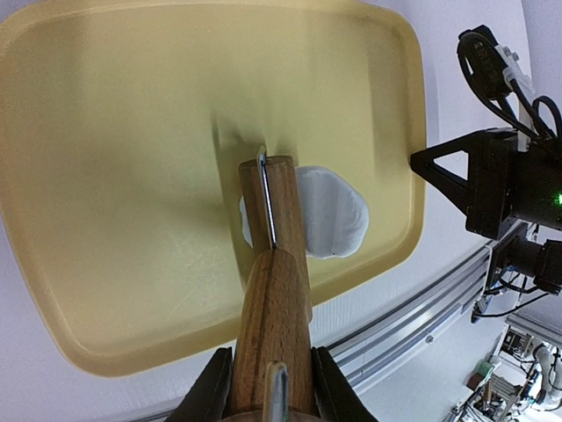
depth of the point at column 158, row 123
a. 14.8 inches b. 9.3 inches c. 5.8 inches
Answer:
c. 5.8 inches
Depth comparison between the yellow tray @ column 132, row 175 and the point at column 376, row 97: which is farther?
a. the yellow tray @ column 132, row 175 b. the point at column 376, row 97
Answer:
b. the point at column 376, row 97
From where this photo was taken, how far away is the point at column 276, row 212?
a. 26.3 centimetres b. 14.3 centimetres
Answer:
b. 14.3 centimetres
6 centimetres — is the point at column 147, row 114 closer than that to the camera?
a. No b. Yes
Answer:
a. No
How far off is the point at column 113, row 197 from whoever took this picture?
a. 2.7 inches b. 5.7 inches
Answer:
b. 5.7 inches
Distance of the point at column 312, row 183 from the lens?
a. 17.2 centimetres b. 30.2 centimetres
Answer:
a. 17.2 centimetres
